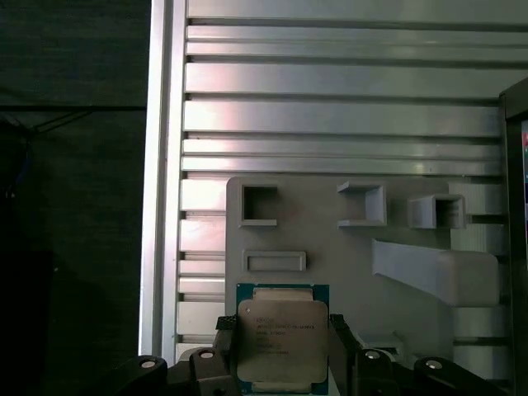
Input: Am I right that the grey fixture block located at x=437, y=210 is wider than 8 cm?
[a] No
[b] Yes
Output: a
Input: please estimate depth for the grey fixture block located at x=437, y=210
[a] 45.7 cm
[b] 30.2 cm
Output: b
